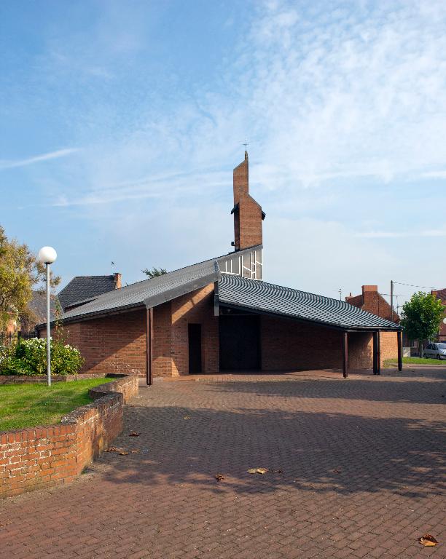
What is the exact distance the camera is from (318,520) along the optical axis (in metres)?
5.11

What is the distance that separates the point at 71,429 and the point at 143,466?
4.18 ft

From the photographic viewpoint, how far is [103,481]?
21.0 feet

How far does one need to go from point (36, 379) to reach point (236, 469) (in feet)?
28.8

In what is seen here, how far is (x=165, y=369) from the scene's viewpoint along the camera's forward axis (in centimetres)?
1944

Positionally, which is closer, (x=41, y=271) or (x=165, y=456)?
(x=165, y=456)

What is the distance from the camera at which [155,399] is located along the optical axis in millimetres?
13375

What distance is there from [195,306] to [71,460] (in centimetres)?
1436

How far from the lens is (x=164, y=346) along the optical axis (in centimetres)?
1953

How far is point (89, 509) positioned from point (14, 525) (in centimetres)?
75

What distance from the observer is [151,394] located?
14281 mm

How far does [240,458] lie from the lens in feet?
24.4

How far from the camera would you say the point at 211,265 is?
1121 inches

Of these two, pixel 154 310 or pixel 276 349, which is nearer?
pixel 154 310

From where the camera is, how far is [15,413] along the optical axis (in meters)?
8.30

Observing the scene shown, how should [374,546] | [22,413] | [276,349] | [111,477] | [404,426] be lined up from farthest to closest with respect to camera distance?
1. [276,349]
2. [404,426]
3. [22,413]
4. [111,477]
5. [374,546]

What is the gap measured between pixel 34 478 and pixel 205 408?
20.1 feet

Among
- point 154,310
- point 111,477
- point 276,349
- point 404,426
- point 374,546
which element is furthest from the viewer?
point 276,349

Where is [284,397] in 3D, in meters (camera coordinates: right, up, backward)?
(1.63, -3.12, -13.91)

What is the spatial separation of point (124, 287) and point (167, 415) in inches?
974

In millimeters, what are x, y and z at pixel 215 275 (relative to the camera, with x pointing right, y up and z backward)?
(-289, 152, -19828)

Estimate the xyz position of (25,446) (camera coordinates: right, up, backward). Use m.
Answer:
(-2.21, -1.87, -5.85)

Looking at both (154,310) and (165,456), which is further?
(154,310)
